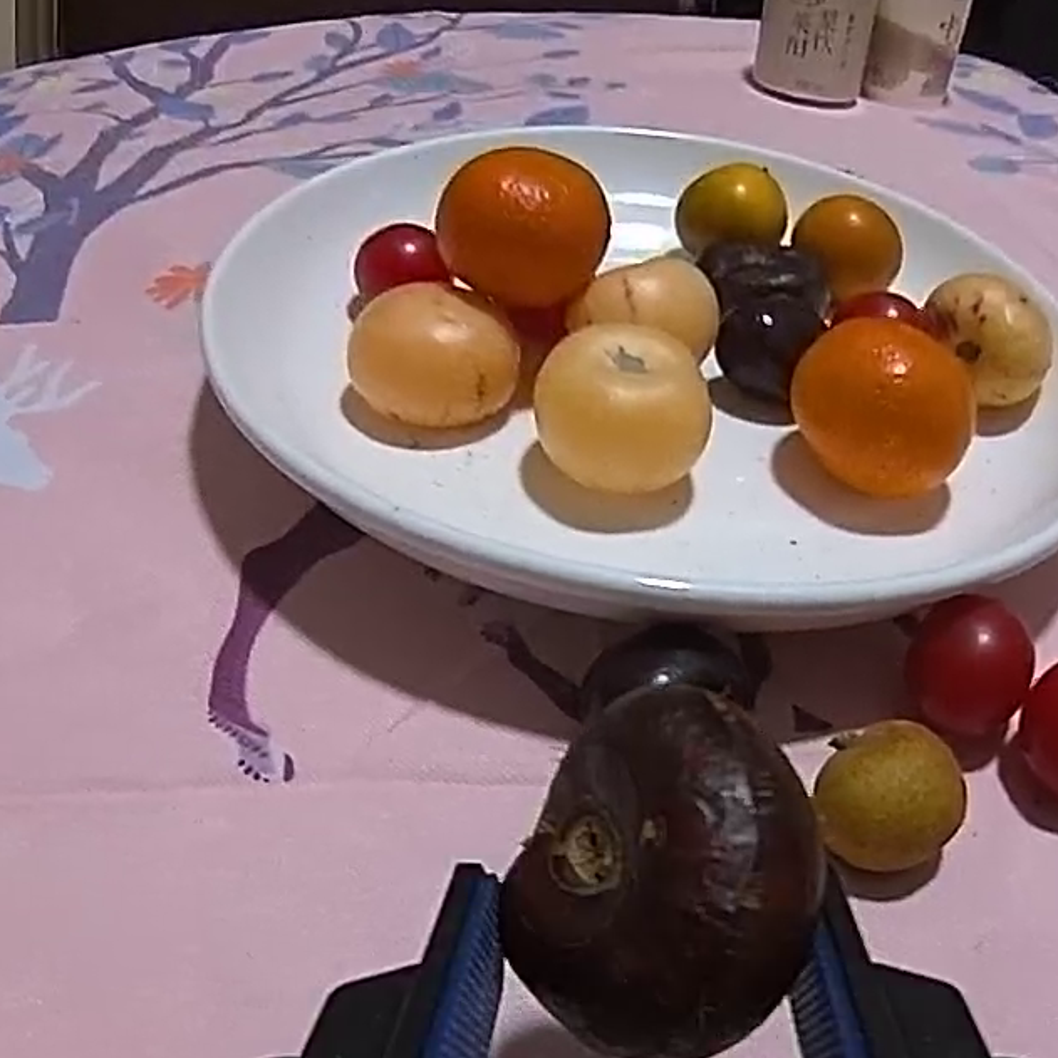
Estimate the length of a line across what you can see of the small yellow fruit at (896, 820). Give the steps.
Real span ≈ 2.8 cm
Edge pixels: (872, 725), (910, 873)
Span in pixels = √((910 - 872)² + (873 - 725)²) = 153 px
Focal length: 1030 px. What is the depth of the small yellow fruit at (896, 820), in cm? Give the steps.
Distance from the camera = focal length × real span / span in pixels = 1030 × 2.8 / 153 = 18.8 cm
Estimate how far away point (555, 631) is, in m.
0.226
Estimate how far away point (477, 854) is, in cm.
18.4
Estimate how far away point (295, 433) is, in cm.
23.2
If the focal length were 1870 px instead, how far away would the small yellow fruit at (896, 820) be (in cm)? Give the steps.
Distance from the camera = focal length × real span / span in pixels = 1870 × 2.8 / 153 = 34.2 cm
